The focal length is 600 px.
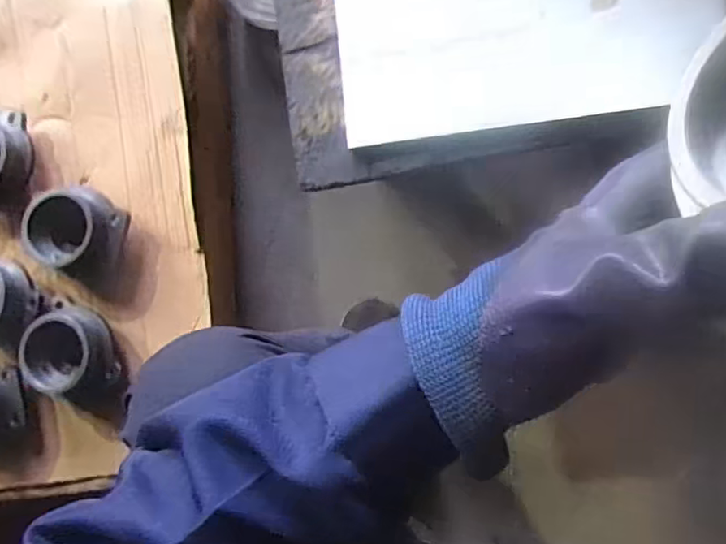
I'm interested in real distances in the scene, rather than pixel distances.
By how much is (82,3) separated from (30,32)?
0.084 metres

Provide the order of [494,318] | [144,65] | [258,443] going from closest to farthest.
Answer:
[494,318] → [258,443] → [144,65]

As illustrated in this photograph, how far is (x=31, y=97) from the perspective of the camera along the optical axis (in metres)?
0.747

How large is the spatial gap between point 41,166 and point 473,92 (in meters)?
0.536

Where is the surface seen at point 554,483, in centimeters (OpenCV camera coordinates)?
(23.4, 25.8, 71.0)

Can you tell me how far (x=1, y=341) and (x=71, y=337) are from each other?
0.093m

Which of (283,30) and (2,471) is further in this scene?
(2,471)

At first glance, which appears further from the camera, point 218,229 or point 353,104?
point 218,229

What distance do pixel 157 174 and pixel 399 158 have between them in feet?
1.151

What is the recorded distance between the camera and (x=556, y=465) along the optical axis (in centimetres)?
71.4

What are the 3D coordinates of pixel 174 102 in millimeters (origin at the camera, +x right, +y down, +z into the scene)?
(-219, -196, 707)

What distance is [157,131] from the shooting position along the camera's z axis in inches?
28.23

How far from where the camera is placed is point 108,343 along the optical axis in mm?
680

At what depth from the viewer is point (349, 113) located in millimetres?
500

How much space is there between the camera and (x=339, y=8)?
514 mm

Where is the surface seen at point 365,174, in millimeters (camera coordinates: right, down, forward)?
(3, -81, 503)

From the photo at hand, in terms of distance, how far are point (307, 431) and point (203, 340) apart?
127 mm

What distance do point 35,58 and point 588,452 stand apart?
2.734 ft

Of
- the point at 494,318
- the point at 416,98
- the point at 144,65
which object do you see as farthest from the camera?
the point at 144,65

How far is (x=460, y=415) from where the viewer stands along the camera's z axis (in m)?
0.216

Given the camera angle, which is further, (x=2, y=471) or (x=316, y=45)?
(x=2, y=471)

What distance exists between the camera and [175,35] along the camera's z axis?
713 millimetres

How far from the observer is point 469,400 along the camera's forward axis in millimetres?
215
